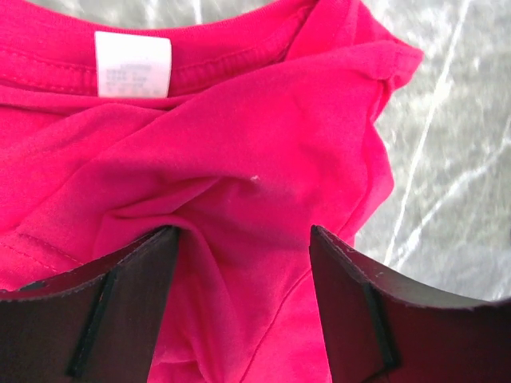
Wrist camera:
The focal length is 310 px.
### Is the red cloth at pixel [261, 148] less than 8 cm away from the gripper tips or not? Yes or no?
yes

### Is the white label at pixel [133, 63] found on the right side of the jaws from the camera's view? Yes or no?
no

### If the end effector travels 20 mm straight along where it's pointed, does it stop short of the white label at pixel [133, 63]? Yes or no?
yes

